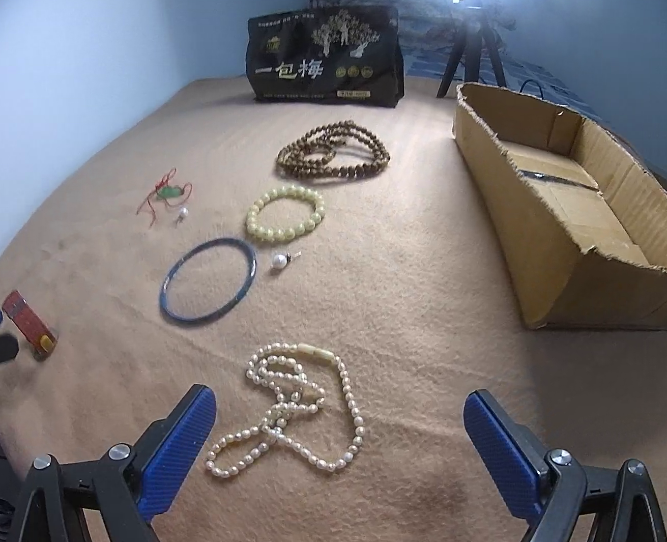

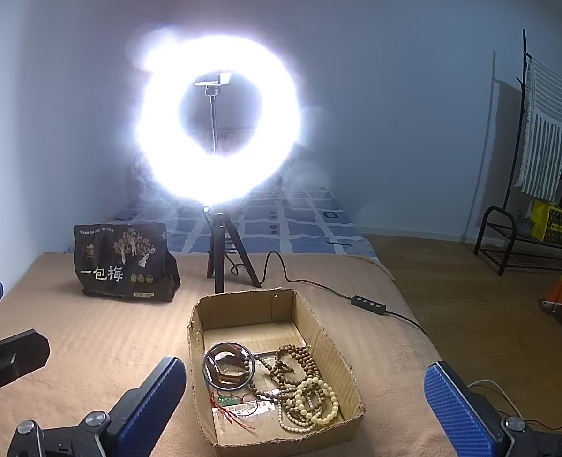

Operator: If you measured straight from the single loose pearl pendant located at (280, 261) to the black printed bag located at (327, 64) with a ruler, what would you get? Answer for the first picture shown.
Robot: Estimated: 35.2 cm.
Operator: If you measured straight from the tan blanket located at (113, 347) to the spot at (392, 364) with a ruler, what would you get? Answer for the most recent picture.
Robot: Around 45.3 cm.
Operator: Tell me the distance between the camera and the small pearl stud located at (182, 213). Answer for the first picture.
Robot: Maybe 23.7 cm.
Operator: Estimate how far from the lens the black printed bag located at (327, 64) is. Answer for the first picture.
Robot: Close to 37.8 cm.
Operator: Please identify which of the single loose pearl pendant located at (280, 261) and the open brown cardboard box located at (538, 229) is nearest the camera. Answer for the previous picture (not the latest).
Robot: The open brown cardboard box, it seems.
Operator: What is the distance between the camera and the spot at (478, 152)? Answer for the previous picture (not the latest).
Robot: The camera is 20.6 cm from the spot at (478, 152).
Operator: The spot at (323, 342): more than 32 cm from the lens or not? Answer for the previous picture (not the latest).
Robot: no
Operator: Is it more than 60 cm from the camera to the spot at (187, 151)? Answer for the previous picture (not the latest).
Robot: no
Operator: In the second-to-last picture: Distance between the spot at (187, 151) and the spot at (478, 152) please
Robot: Around 31.8 cm.
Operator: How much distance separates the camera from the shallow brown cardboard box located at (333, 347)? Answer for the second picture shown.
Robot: Its depth is about 34.3 cm.
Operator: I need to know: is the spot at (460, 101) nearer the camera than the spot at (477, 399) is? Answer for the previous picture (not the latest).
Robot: no
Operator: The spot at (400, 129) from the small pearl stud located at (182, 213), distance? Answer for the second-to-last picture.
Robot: Estimated: 24.5 cm.
